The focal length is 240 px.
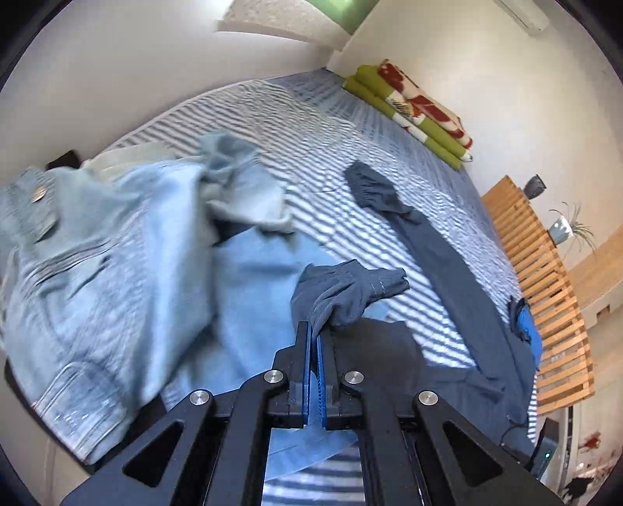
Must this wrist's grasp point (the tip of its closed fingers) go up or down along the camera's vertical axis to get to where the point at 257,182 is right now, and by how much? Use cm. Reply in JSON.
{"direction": "up", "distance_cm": 16.1}

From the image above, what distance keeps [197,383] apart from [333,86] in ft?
5.143

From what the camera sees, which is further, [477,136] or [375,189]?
[477,136]

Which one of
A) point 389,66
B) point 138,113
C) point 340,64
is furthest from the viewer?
point 340,64

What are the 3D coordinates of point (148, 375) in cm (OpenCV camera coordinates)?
(-15.0, 10.1, 16.7)

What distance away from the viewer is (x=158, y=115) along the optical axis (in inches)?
14.85

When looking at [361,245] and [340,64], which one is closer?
[361,245]

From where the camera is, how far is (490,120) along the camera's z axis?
45.47 inches

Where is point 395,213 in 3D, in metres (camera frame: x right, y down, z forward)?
(0.210, -0.128, 0.567)

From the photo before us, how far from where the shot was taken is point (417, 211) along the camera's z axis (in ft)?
2.054

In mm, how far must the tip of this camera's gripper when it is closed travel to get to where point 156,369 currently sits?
159

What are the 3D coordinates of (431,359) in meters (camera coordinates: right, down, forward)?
(0.228, 0.179, 0.390)

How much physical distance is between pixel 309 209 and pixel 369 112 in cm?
106.7

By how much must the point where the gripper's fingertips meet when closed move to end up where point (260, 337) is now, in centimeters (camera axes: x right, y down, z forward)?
(-5.0, 3.7, 9.7)

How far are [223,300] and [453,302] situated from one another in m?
0.511

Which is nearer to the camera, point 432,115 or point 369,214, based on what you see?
point 369,214

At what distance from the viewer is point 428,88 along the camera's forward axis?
127.3 cm

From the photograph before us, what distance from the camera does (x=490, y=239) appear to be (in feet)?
3.183

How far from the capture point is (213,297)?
9.01 inches

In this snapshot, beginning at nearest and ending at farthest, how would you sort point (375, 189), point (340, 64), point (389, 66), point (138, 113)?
point (138, 113) → point (375, 189) → point (389, 66) → point (340, 64)

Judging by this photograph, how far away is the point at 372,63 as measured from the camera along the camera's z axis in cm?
134.9

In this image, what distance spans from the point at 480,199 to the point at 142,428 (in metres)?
1.856

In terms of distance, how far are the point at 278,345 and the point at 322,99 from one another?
3.502 ft

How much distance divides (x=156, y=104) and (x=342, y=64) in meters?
1.792

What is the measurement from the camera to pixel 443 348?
0.419 m

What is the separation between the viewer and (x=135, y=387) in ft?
0.504

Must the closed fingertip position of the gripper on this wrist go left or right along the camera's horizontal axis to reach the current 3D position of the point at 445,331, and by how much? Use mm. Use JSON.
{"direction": "right", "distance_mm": 290}
